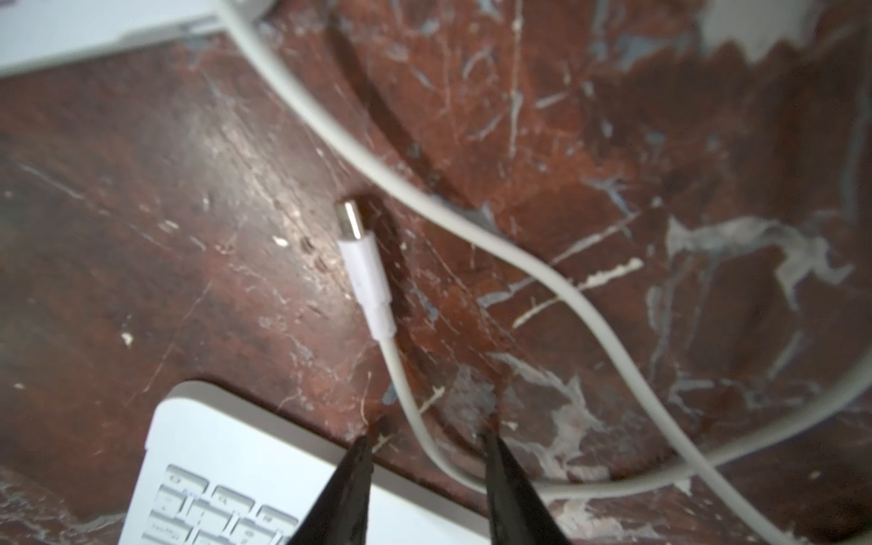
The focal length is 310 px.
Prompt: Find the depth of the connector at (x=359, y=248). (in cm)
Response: Close to 6.6 cm.

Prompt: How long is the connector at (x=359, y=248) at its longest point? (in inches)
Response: I'd say 1.3 in.

